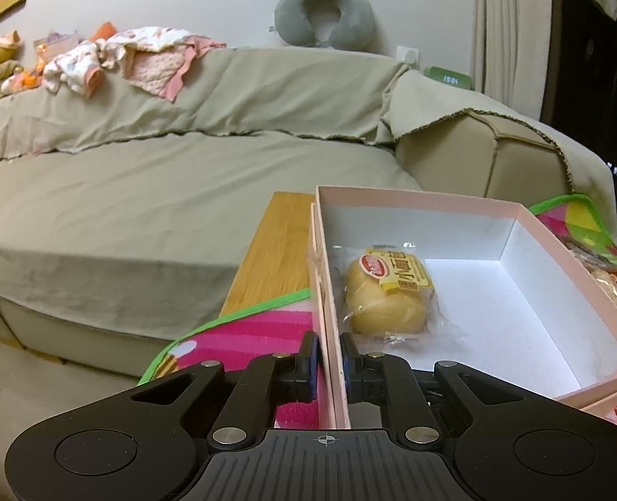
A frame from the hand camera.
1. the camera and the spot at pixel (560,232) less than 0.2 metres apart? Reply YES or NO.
NO
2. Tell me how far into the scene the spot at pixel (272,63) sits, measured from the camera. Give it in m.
The depth is 0.840 metres.
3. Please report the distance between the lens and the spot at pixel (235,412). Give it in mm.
That's 66 millimetres.
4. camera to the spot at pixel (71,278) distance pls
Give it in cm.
Its depth is about 46.4 centimetres.
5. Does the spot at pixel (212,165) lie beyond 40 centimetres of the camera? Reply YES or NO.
YES
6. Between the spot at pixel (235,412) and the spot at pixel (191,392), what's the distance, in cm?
About 1.5 centimetres apart.
